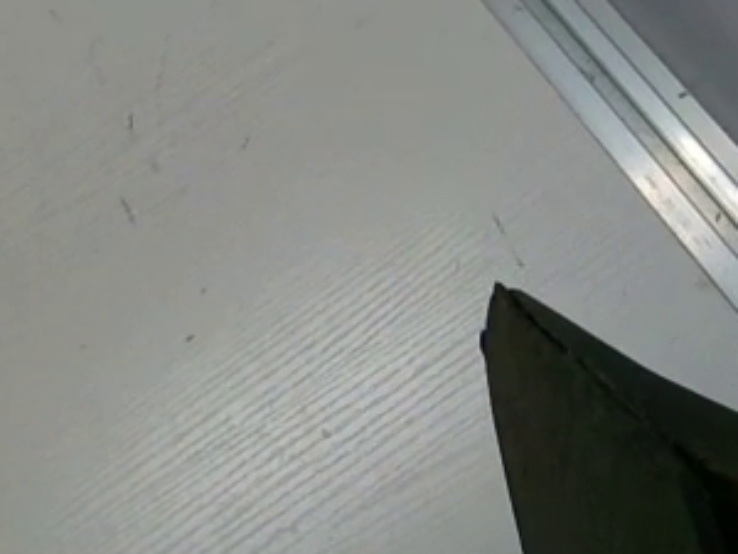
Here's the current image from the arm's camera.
> i need the depth for the spot at pixel <512, 30>
In cm, please. Number only.
42.8
> distance the spot at pixel <535, 94> and the spot at pixel <178, 156>
In cm, please. Number only.
16.3
> How far does the camera sit from the spot at pixel <535, 94> in cm? Number only.
41.6
